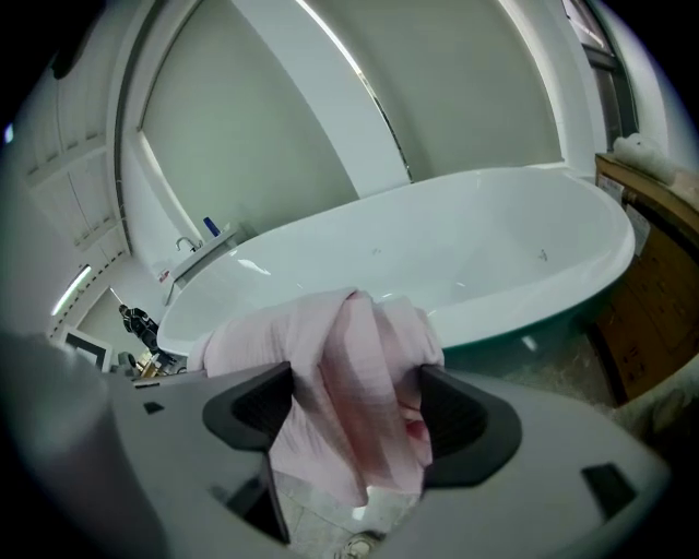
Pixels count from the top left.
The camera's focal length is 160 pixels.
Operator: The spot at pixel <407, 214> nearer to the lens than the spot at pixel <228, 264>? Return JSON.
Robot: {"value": true}
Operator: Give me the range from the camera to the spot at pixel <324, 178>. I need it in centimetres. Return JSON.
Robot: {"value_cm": 74.2}
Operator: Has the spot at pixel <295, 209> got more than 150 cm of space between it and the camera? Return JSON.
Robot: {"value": false}
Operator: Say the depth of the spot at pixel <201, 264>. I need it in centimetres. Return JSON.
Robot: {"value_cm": 72.8}
